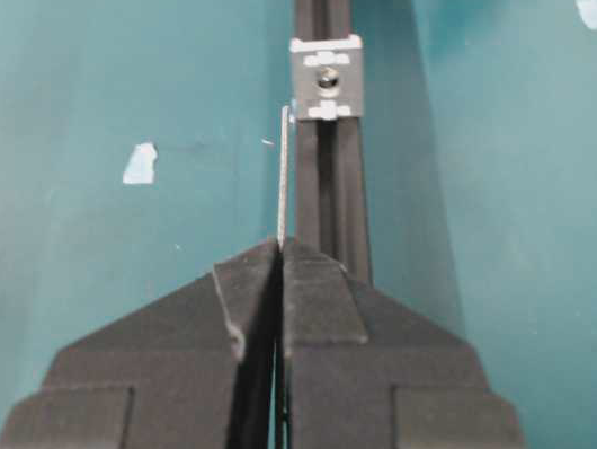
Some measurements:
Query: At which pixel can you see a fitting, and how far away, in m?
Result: (329, 77), 0.21 m
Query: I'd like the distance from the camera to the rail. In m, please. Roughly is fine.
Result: 0.21
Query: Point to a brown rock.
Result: No brown rock visible
